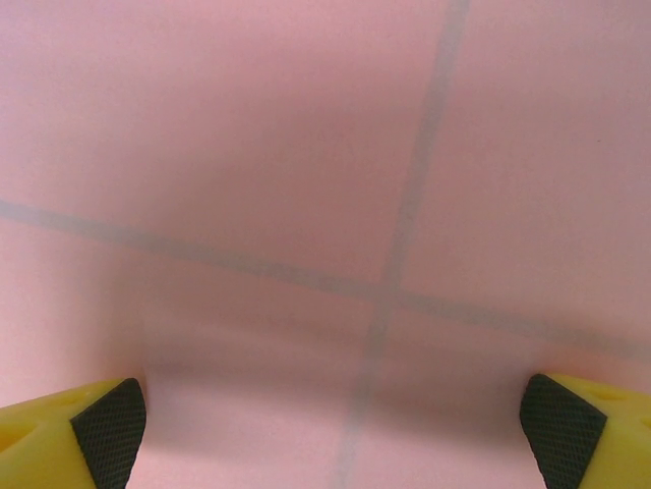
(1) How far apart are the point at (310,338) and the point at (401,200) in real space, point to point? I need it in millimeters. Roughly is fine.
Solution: About 37 millimeters
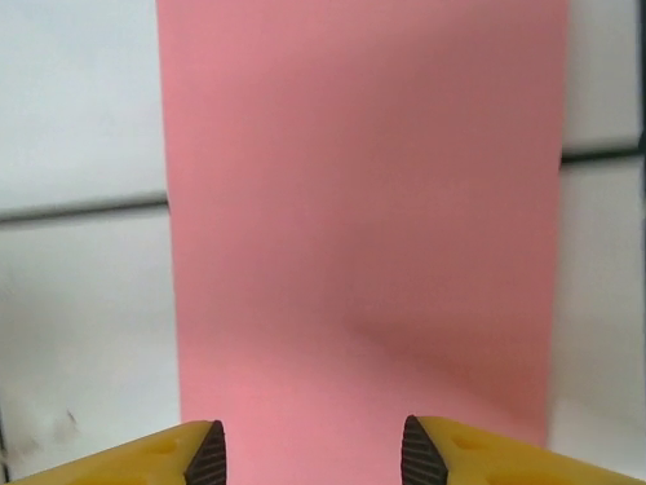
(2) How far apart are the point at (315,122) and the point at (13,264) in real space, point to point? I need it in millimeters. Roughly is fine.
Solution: About 116 millimeters
